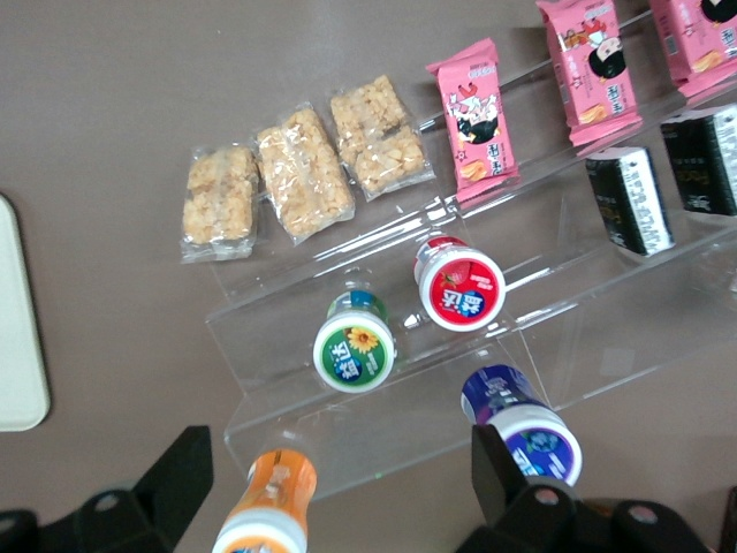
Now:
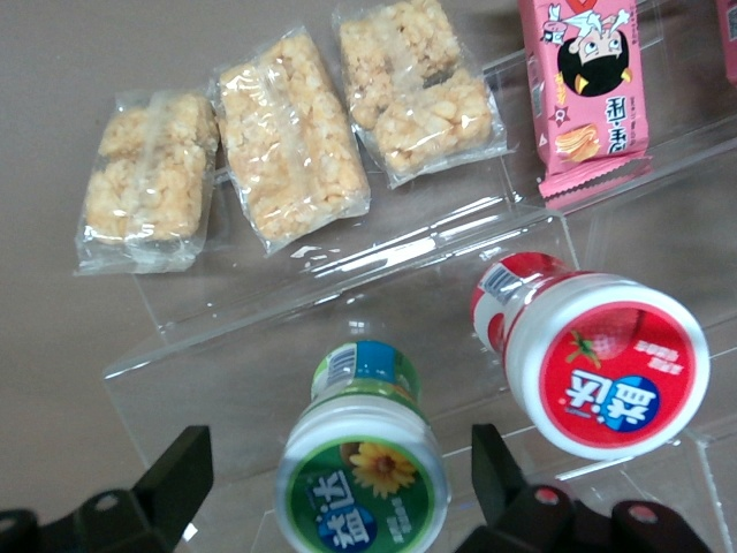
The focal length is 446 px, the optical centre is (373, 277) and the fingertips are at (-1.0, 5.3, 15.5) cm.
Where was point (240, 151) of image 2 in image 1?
[273, 182]
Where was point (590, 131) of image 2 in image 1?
[479, 164]
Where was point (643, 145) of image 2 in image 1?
[513, 169]
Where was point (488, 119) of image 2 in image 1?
[421, 158]
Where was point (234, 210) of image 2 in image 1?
[269, 218]
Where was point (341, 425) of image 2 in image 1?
[343, 321]
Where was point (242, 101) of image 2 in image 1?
[272, 151]
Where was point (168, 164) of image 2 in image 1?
[232, 194]
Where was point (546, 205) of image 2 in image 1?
[460, 206]
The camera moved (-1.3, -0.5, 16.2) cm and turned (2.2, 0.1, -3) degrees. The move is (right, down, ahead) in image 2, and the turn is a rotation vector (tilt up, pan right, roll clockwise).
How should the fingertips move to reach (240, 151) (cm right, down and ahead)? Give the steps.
Match in image 1: (273, 182)
Lens distortion: small
Without the rotation = (273, 182) rotated by (-2.2, -0.1, 3) degrees = (278, 195)
Disparity in y = 195 - 151 = 44 px
Pixels from centre = 195 - 277 = -82 px
Depth = (focal length * move down - pixels from centre * move ahead) / disparity = (446 * (-0.5) - (-82) * 16.2) / 44 = (-223 - (-1328.4)) / 44 = 1105.4 / 44 = 25.1 cm
Right of the camera = (x - centre x) * depth / focal length = (240 - 373) * 25.1 / 446 = -7.5 cm
Down from the camera = (y - centre y) * depth / focal length = (151 - 277) * 25.1 / 446 = -7.1 cm
From the fingertips = (right, down, depth) - fingertips = (-7.5, -7.1, 25.1) - (-1.0, 5.3, 15.5) = (-6.5, -12.4, 9.6) cm
Between the fingers? no
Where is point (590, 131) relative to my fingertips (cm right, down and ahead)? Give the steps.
Match in image 1: (479, 164)
Lens distortion: small
Without the rotation = (479, 164) rotated by (-2.2, -0.1, 3) degrees = (483, 188)
Disparity in x = 483 - 590 = -107 px
Pixels from centre = 483 - 373 = 110 px
Depth = (focal length * move right - pixels from centre * move ahead) / disparity = (446 * (-1.3) - 110 * 16.2) / (-107) = (-579.8 - 1782) / (-107) = -2361.8 / (-107) = 22.1 cm
Right of the camera: about 10.9 cm
Down from the camera: about -7.3 cm
From the fingertips = (right, down, depth) - fingertips = (10.9, -7.3, 22.1) - (-1.0, 5.3, 15.5) = (11.9, -12.6, 6.6) cm
Between the fingers? no
